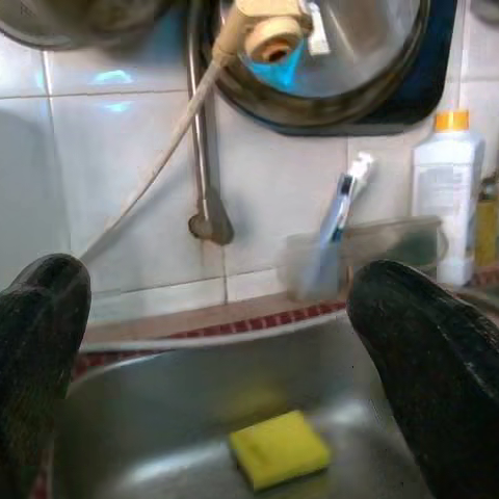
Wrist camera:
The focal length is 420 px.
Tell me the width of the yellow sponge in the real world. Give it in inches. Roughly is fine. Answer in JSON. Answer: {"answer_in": 3}
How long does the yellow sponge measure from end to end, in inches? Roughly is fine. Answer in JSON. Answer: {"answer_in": 4}
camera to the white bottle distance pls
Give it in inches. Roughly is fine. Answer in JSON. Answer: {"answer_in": 21}
